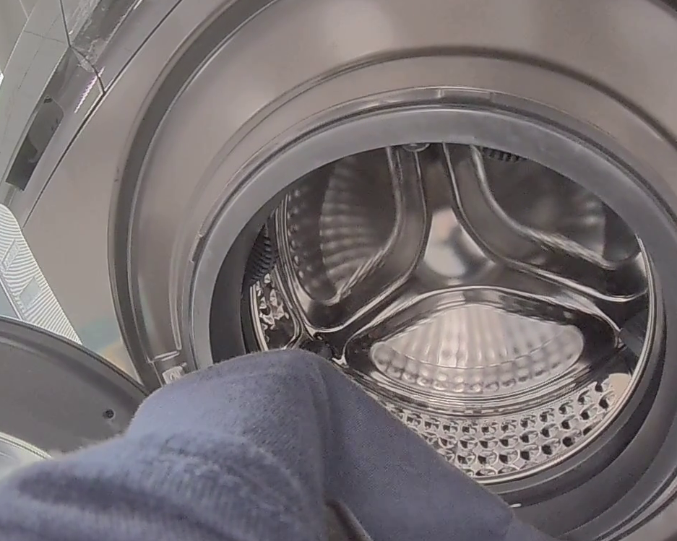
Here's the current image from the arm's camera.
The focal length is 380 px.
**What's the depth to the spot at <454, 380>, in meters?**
Approx. 0.507 m.

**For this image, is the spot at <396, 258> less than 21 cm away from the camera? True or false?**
False.

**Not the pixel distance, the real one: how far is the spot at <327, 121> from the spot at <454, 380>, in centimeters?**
Approx. 43.9 cm.

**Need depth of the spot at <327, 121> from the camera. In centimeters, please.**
Approx. 16.4 cm.

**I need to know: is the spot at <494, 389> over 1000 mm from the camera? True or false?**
False.

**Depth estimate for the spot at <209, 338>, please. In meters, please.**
Approx. 0.241 m.

